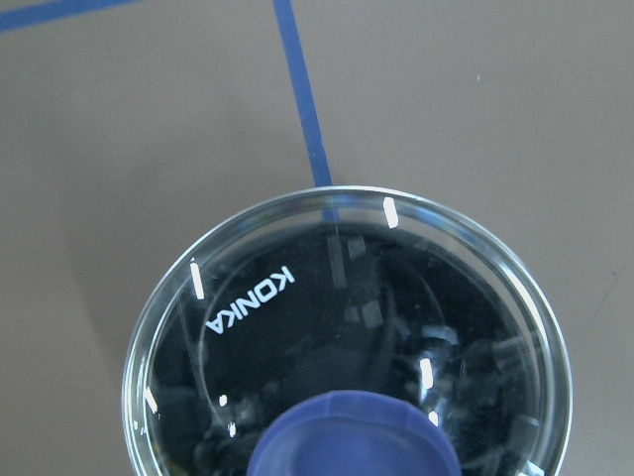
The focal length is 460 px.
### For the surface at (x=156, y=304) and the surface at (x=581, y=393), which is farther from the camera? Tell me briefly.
The surface at (x=581, y=393), it's more distant.

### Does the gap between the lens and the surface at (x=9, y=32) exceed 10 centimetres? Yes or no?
yes

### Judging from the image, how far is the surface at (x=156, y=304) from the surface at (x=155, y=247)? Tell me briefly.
~6.2 centimetres

